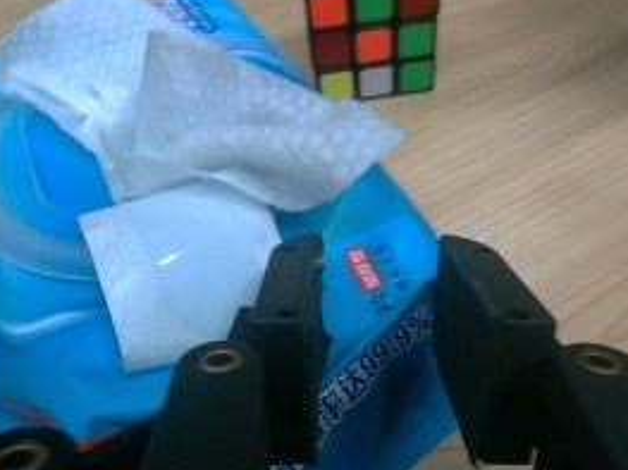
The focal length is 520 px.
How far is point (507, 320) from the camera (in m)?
0.074
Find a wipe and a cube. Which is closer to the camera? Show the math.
Wipe: pixel (182, 244), depth ~ 11.3 cm
Cube: pixel (371, 13), depth ~ 21.8 cm
Comparison: 11.3 < 21.8
Closer: wipe
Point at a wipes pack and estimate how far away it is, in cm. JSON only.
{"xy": [58, 382], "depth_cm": 10.5}
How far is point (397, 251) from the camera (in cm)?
12.8
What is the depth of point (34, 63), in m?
0.148
